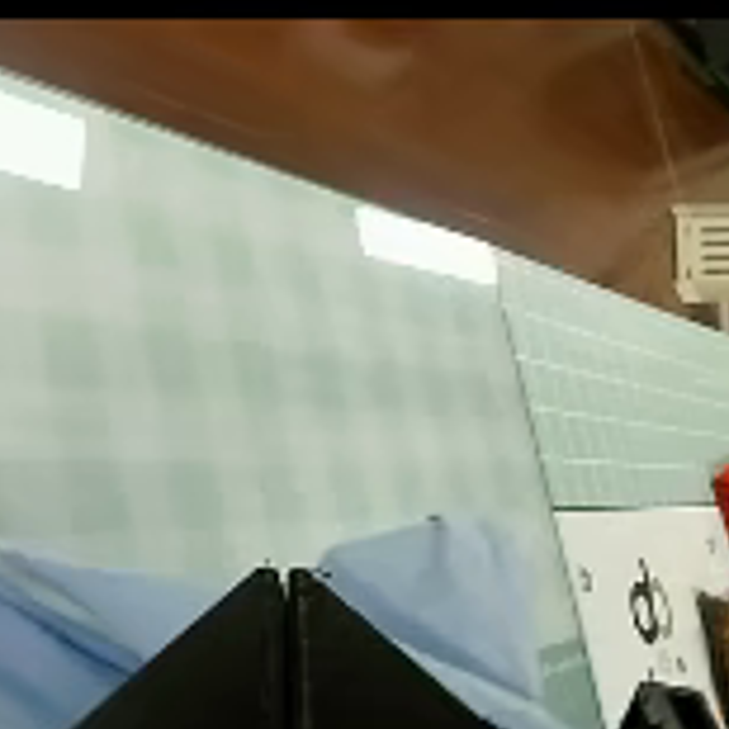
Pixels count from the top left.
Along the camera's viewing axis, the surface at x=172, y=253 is 67.5 cm out.
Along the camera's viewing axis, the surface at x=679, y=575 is 124.1 cm out.
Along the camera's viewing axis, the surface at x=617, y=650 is 104.7 cm out.
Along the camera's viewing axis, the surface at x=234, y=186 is 74.9 cm out.
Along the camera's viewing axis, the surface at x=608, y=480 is 115.1 cm out.
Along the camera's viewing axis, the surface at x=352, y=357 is 81.1 cm out.
